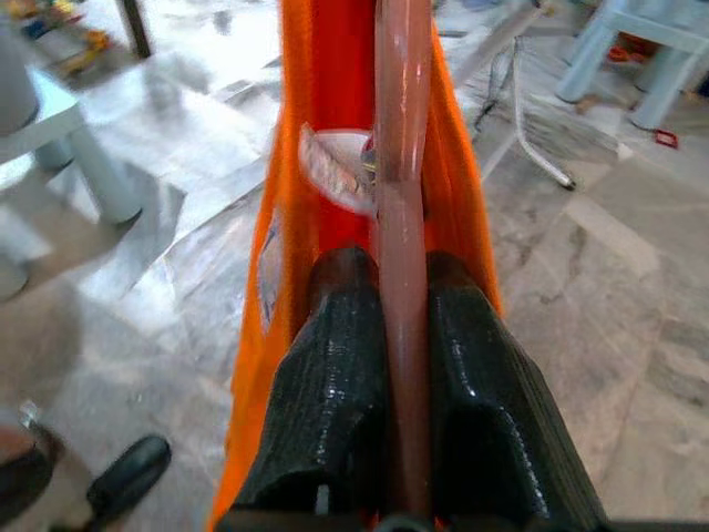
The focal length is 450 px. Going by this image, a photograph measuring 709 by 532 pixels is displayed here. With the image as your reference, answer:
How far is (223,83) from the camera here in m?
1.316

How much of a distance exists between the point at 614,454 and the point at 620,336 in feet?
0.842

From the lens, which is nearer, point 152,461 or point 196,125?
point 152,461

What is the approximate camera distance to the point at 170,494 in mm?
702

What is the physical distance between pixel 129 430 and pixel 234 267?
35.9 cm

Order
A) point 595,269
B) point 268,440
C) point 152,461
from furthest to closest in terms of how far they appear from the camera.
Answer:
1. point 595,269
2. point 152,461
3. point 268,440

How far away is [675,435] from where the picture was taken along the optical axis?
84.9 cm

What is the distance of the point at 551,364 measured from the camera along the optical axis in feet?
2.954

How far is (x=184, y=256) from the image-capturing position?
95.7 cm

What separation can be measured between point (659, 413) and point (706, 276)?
42.5cm

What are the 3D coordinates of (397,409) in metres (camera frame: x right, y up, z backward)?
(0.006, -0.021, -0.064)

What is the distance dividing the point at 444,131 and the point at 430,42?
0.018 m

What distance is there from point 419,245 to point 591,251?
3.797 feet

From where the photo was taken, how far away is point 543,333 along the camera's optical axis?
0.937 m

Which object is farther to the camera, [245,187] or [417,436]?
[245,187]

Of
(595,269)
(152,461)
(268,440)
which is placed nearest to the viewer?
(268,440)

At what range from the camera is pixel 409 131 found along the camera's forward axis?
8.1 centimetres

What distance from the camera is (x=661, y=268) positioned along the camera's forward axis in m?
1.079

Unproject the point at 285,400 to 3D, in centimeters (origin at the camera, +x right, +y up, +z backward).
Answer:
(-0.9, -1.8, -5.8)

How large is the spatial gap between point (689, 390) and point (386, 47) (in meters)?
1.103

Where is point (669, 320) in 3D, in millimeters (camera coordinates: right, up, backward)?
(703, -133, -992)

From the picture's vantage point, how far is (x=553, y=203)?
3.839 feet

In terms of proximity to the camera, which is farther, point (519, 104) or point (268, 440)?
point (519, 104)
